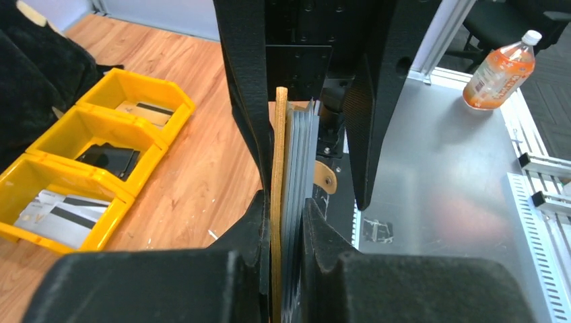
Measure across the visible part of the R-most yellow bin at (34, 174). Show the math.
Real size ≈ 12.8 cm
Edges: (47, 248), (73, 168)
Apparent size = √((73 − 47)² + (248 − 168)²) = 84 px
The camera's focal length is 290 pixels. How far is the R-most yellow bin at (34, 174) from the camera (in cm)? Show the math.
Distance = focal length × real size / apparent size = 290 × 12.8 / 84 = 44.2 cm
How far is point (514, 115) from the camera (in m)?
0.79
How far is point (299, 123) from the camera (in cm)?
11.7
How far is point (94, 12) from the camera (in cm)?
88.6
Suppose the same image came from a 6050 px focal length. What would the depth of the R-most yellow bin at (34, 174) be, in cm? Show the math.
Distance = focal length × real size / apparent size = 6050 × 12.8 / 84 = 921.9 cm
